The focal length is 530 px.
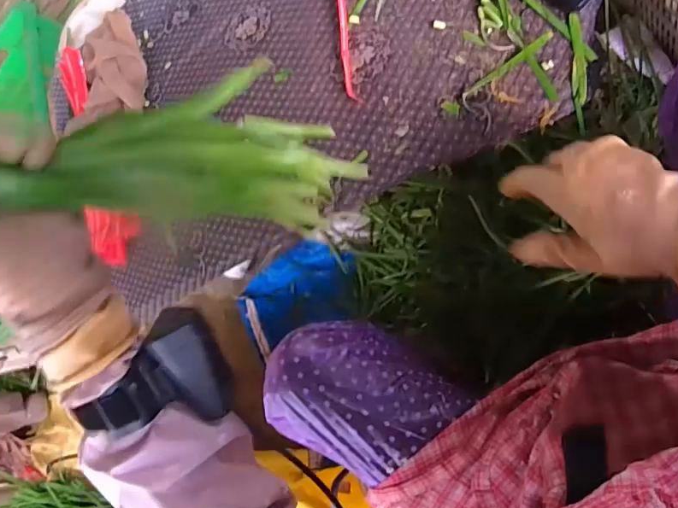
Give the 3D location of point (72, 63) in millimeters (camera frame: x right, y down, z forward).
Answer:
(-399, -296, 690)

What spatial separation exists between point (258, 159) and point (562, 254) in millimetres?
204

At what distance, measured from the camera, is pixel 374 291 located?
0.859 metres

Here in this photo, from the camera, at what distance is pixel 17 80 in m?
1.118

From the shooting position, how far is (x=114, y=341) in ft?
0.891

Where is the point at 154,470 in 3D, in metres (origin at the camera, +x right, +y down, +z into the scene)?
(-0.103, 0.124, 0.269)

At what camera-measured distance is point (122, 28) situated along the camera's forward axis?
2.144 ft

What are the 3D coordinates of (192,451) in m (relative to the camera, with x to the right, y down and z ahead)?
(-0.085, 0.117, 0.287)

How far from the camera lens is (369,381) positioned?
47.0 cm

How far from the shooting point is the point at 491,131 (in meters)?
0.441

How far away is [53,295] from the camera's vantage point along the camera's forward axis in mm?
240

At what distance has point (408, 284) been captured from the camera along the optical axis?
2.471 feet

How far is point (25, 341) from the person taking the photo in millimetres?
242

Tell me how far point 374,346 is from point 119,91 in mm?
449
